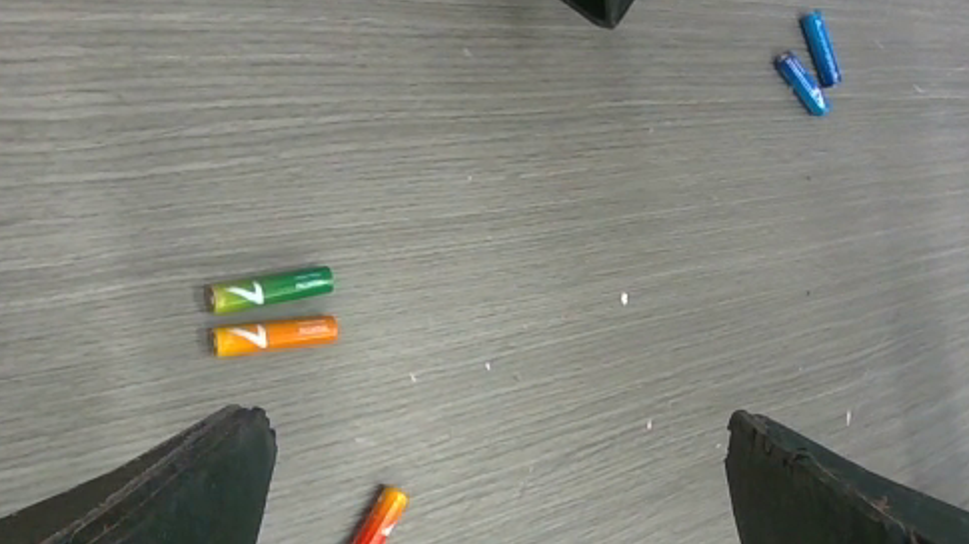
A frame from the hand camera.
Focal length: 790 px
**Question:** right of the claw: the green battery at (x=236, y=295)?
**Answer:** no

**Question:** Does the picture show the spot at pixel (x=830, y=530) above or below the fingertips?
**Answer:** below

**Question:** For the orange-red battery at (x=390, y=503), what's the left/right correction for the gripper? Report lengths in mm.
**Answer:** 43mm left

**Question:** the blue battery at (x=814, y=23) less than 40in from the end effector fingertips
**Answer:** yes

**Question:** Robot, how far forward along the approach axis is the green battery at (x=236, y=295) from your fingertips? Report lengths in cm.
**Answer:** 9.7cm

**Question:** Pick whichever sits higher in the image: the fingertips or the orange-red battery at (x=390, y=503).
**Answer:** the fingertips

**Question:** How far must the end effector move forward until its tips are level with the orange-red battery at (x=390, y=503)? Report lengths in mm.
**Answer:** 56mm

